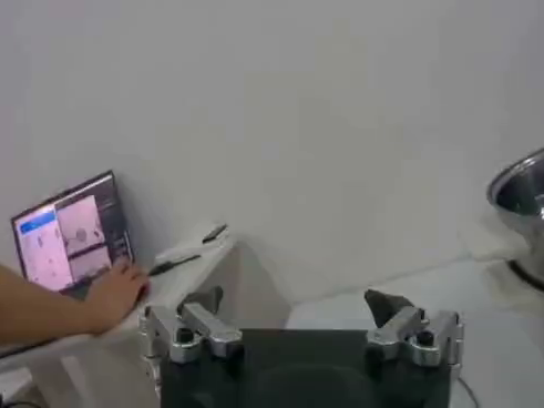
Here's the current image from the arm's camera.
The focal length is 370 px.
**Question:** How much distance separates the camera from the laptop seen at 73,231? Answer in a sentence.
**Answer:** The laptop seen at 73,231 sits 87.7 cm from the camera.

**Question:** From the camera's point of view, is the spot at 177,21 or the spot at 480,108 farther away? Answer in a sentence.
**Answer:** Comparing the spot at 177,21 and the spot at 480,108, the more distant object is the spot at 177,21.

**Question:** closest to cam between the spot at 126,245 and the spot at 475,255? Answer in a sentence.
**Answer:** Comparing the spot at 126,245 and the spot at 475,255, the smaller distance from the camera belongs to the spot at 475,255.

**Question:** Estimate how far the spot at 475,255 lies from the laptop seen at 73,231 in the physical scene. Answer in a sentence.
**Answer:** From the laptop seen at 73,231 to the spot at 475,255 it is 85.8 cm.

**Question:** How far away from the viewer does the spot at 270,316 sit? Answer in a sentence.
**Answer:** In this image, the depth of the spot at 270,316 is roughly 85.6 cm.

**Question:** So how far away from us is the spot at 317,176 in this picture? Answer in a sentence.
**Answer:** The spot at 317,176 lies at roughly 75.2 cm from the camera.

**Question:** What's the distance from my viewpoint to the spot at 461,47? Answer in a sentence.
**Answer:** The distance between the lens and the spot at 461,47 is 61.6 cm.

